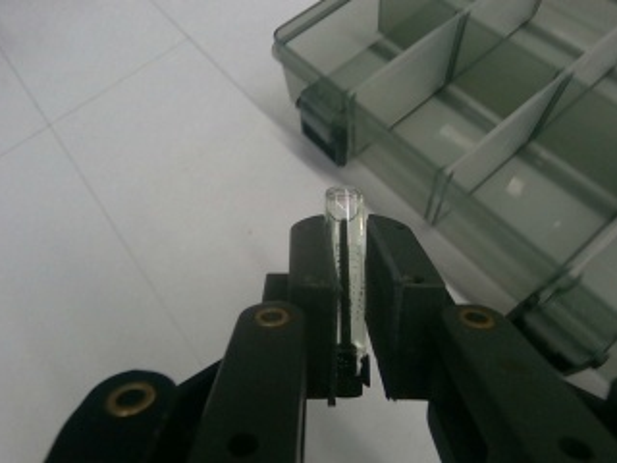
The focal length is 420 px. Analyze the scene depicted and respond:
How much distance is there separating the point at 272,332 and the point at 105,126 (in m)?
0.199

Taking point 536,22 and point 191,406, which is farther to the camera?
point 536,22

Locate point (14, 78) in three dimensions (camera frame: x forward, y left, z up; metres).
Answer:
(0.246, 0.175, 0.091)

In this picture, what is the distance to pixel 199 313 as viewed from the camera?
0.566 ft

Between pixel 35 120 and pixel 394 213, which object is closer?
pixel 394 213

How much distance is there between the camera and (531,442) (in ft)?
0.150

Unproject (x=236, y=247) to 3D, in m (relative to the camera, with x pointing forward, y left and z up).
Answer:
(0.183, 0.032, -0.007)

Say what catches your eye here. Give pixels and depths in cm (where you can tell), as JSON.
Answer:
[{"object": "box", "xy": [525, 124], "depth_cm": 16.1}, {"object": "small clear tube", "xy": [344, 224]}]

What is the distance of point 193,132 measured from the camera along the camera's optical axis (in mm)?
213

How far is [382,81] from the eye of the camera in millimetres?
165

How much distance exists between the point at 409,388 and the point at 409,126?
147 millimetres

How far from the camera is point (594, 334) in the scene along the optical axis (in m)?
0.121

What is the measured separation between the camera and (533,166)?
18.1 cm

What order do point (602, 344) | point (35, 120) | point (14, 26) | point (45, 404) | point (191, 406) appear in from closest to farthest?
1. point (191, 406)
2. point (602, 344)
3. point (45, 404)
4. point (35, 120)
5. point (14, 26)

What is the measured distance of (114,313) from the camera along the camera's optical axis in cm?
17.7

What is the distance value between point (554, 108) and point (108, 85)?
22.3 centimetres

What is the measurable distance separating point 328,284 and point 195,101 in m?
0.178

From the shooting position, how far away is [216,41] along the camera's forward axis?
9.44 inches
